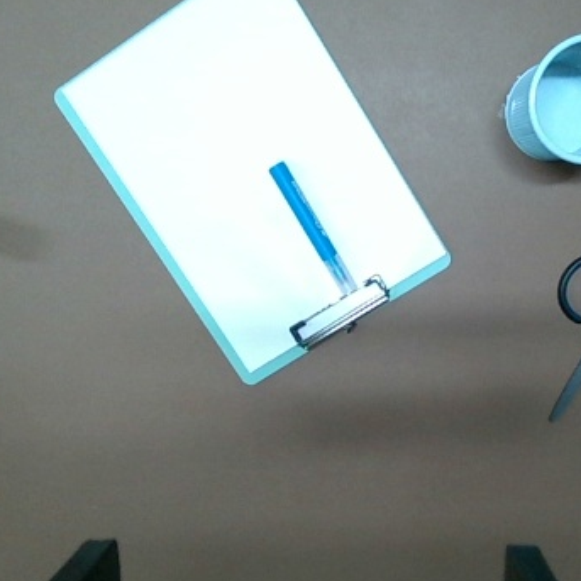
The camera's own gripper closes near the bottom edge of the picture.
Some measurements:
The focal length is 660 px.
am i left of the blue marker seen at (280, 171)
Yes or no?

no

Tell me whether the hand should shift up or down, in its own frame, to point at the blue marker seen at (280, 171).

It's up in the gripper's frame.

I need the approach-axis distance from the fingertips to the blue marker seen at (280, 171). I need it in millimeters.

415 mm along the approach axis.

